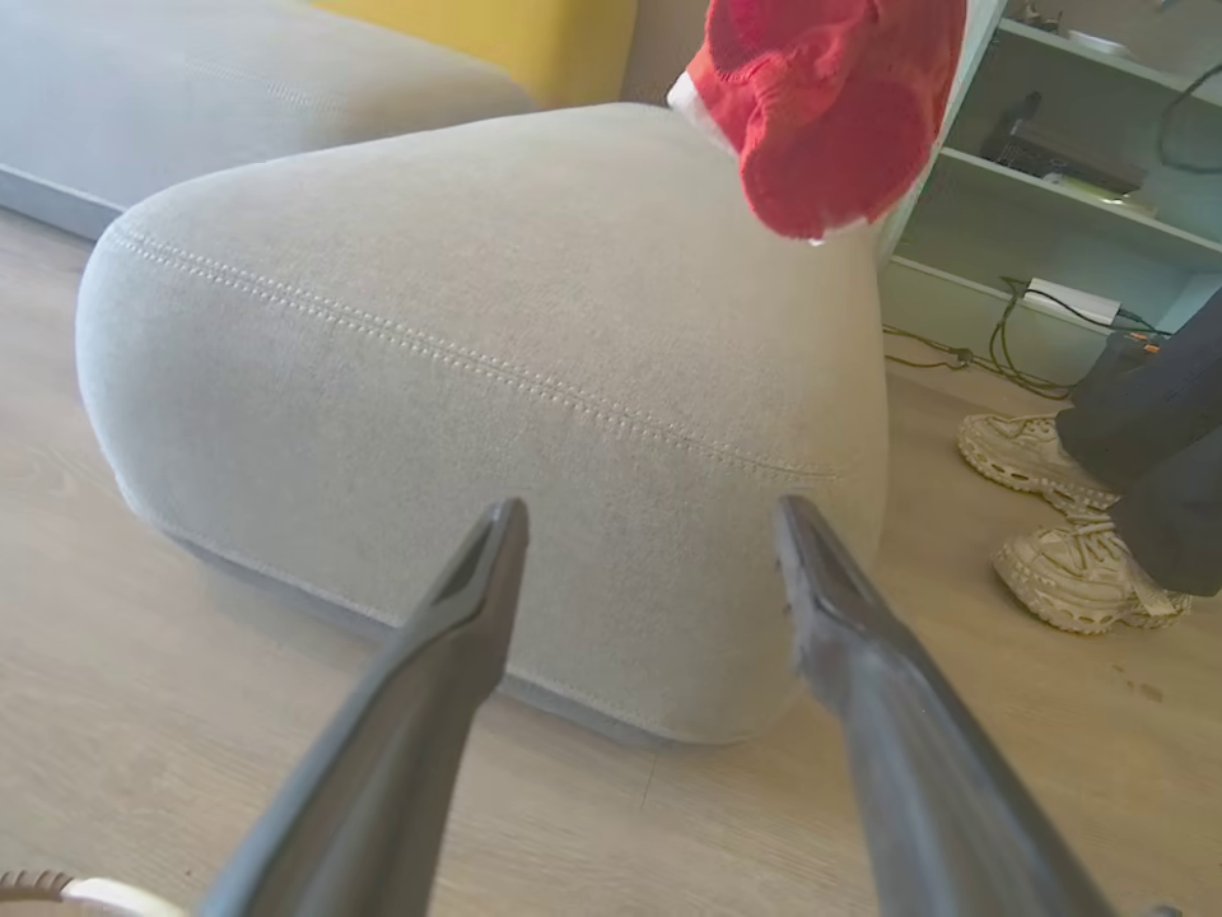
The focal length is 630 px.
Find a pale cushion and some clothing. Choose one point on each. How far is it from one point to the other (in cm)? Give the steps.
Pale cushion: pixel (433, 322), depth ≈ 36.4 cm
Clothing: pixel (1218, 494), depth ≈ 72.1 cm
Gap across the image ≈ 80.3 cm
Depth gap = 72.1 − 36.4 = 35.7 cm
Straight-line distance = √(gap across the image² + depth gap²) = √(80.3² + 35.7²) = 87.9 cm
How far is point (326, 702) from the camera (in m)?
0.52
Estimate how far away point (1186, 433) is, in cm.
86.4
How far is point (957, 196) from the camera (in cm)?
144.8
